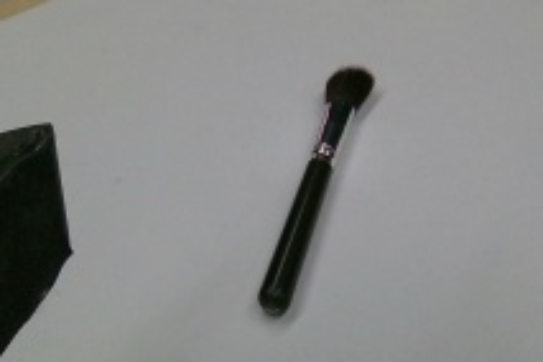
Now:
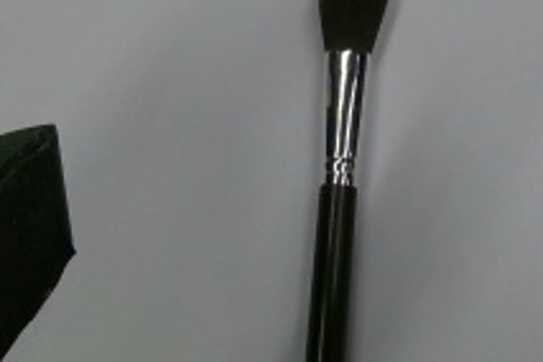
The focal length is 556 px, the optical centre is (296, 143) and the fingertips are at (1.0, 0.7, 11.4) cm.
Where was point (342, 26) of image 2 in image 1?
[339, 89]
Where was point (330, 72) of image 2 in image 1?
[328, 111]
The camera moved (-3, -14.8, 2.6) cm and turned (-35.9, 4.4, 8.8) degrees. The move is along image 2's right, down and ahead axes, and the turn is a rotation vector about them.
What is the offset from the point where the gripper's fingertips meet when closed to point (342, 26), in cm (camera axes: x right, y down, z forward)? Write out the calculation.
In image 1: (339, 89)
Lens distortion: small
Corrected for the turn = (339, 89) rotated by (35.9, -4.4, -8.8) degrees = (257, -351)
Shift in y = -351 - 26 = -377 px
Pixels from centre = -351 - 143 = -494 px
Depth = (focal length * move down - pixels from centre * move ahead) / shift = (556 * (-14.8) - (-494) * 2.6) / (-377) = (-8228.8 - (-1284.4)) / (-377) = -6944.4 / (-377) = 18.4 cm
Right of the camera = (x - centre x) * depth / focal length = (342 - 296) * 18.4 / 556 = 1.5 cm
Down from the camera = (y - centre y) * depth / focal length = (26 - 143) * 18.4 / 556 = -3.9 cm
From the fingertips = (right, down, depth) - fingertips = (1.5, -3.9, 18.4) - (1.0, 0.7, 11.4) = (0.5, -4.6, 7.0) cm
Would closing now pinch that exact spot? no
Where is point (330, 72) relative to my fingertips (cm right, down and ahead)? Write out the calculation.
In image 1: (328, 111)
Lens distortion: small
Corrected for the turn = (328, 111) rotated by (35.9, -4.4, -8.8) degrees = (247, -311)
Shift in y = -311 - 72 = -383 px
Pixels from centre = -311 - 143 = -454 px
Depth = (focal length * move down - pixels from centre * move ahead) / shift = (556 * (-14.8) - (-454) * 2.6) / (-383) = (-8228.8 - (-1180.4)) / (-383) = -7048.4 / (-383) = 18.4 cm
Right of the camera = (x - centre x) * depth / focal length = (330 - 296) * 18.4 / 556 = 1.1 cm
Down from the camera = (y - centre y) * depth / focal length = (72 - 143) * 18.4 / 556 = -2.3 cm
From the fingertips = (right, down, depth) - fingertips = (1.1, -2.3, 18.4) - (1.0, 0.7, 11.4) = (0.1, -3.0, 7.0) cm
Would closing now pinch that exact spot? no
